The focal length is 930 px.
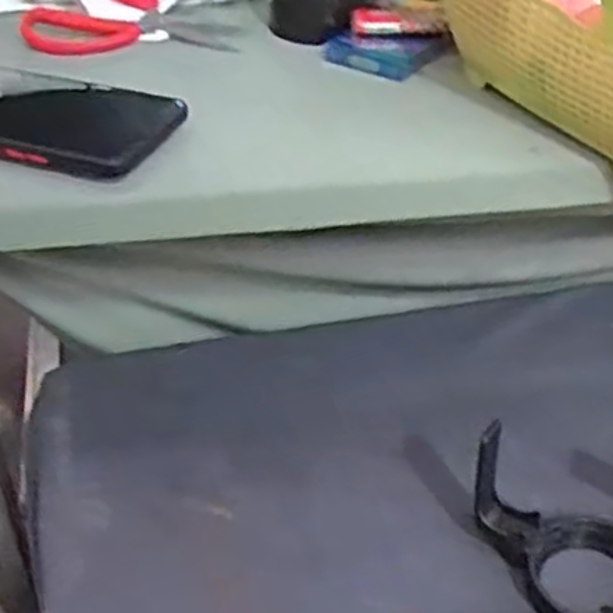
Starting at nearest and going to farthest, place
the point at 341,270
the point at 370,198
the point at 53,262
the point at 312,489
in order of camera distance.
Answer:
the point at 370,198, the point at 312,489, the point at 53,262, the point at 341,270

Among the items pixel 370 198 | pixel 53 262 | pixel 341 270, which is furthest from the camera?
pixel 341 270

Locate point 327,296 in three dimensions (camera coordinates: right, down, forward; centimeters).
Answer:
(1.7, -0.8, 76.3)

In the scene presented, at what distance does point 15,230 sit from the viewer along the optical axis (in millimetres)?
474

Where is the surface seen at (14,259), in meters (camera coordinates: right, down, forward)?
(-0.198, -0.032, 0.631)

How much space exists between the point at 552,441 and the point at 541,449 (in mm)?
11

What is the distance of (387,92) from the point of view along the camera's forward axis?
0.60m

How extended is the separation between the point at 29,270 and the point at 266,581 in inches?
10.66

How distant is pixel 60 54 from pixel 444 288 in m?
0.36

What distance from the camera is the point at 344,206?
0.51 meters

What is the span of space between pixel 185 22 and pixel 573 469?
40.6 cm

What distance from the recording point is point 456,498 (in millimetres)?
556

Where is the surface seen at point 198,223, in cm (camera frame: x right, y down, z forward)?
(-5.9, -4.5, 50.4)

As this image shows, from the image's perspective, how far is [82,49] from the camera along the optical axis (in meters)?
0.62

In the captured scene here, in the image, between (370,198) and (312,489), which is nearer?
(370,198)

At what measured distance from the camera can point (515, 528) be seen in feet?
1.73

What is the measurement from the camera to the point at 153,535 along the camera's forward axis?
54.8 centimetres

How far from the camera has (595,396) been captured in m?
0.64

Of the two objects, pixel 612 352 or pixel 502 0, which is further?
pixel 612 352

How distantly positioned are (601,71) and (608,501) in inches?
10.03

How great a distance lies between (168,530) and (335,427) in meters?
0.12

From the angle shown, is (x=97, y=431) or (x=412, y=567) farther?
(x=97, y=431)

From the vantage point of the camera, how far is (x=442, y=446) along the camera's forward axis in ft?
1.91
